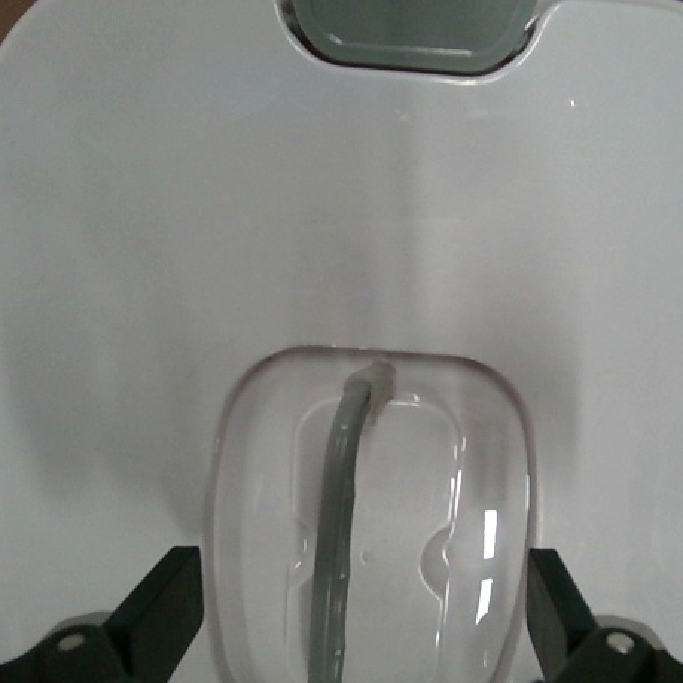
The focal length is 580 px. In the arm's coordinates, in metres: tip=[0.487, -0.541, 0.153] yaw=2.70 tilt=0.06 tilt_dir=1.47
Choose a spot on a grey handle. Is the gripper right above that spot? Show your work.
Grey handle: pixel (337, 551)
Spot straight below the gripper: (365, 570)
Gap right in the picture ≈ -0.008 m
Gap up in the picture ≈ 0.006 m
Picture right, in the arm's axes = (cos(yaw), sin(yaw)) = (cos(2.70), sin(2.70)) = (-0.904, 0.427)
Picture up, in the arm's axes = (-sin(yaw), cos(yaw)) = (-0.427, -0.904)
Move = gap right · picture right + gap up · picture up = -0.008 · (-0.904, 0.427) + 0.006 · (-0.427, -0.904) = (0.005, -0.009) m
Goal = tip + move = (0.487, -0.541) + (0.005, -0.009) = (0.492, -0.550) m
Distance to move = √(0.005² + (-0.009)²) = 0.010 m
Lined up (within 0.02 m)? 0.010 < 0.02, so yes
